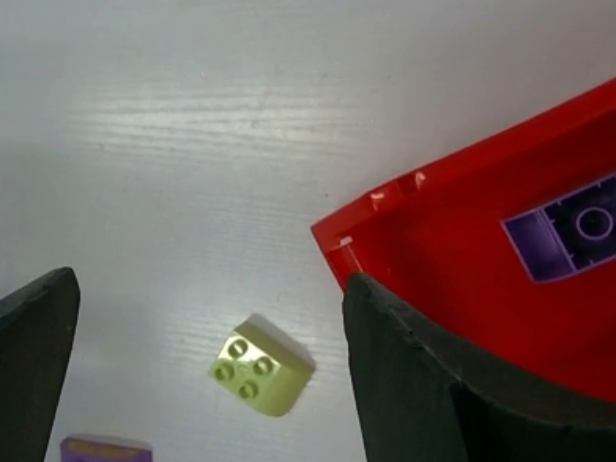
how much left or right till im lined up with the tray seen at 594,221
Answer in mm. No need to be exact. 153mm right
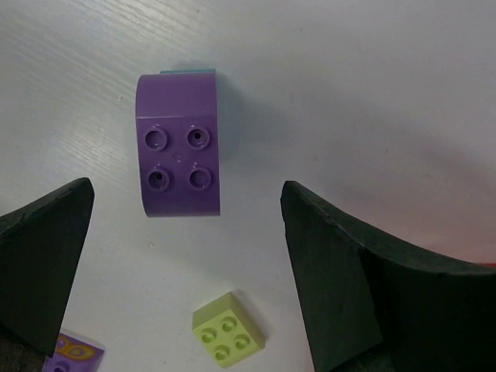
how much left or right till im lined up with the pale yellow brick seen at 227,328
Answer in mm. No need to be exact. 25mm right
